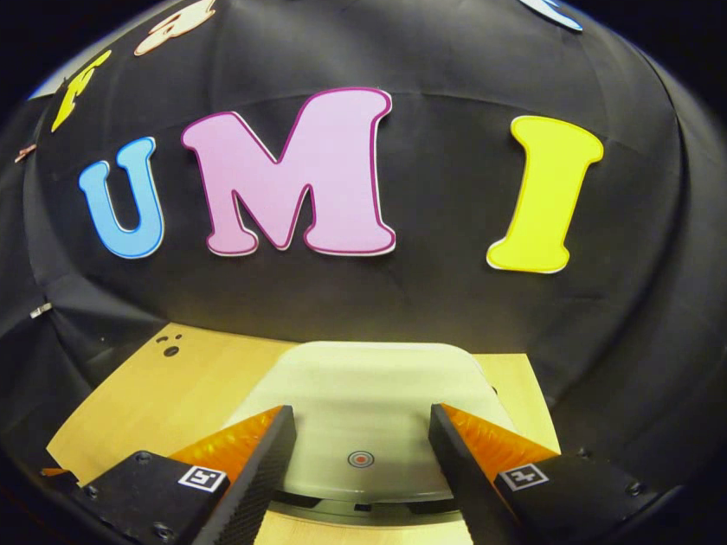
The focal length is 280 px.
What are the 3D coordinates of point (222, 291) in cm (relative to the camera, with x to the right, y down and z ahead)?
(-32.0, 4.5, 57.6)

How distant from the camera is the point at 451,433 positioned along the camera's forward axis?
10.7 cm

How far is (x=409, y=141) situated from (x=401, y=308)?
0.34 meters

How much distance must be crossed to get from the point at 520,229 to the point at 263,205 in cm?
41.1

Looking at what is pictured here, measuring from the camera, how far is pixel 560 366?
0.55m

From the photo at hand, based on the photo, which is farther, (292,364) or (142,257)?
(142,257)

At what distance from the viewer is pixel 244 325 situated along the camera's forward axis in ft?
2.12

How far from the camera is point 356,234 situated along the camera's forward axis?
1.435ft

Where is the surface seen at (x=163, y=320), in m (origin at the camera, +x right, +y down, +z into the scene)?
(-0.662, 0.163, 0.733)

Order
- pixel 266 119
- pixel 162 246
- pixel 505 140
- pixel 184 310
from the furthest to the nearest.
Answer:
1. pixel 184 310
2. pixel 162 246
3. pixel 266 119
4. pixel 505 140

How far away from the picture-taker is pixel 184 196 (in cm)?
43.3

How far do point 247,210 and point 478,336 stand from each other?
20.81 inches

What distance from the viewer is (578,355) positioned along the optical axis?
1.681ft

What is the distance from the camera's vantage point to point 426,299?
0.50 metres

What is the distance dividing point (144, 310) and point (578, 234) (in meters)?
1.15

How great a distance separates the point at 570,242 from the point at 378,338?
447mm

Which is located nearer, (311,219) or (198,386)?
(311,219)

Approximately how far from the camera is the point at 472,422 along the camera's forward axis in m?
0.12

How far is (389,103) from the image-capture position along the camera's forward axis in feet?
1.01

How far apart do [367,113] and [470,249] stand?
0.915 feet

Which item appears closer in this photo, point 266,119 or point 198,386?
point 266,119

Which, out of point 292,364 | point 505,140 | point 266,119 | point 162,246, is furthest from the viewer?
point 162,246

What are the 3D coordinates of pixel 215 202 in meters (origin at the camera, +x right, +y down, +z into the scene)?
(-0.263, -0.147, 0.434)
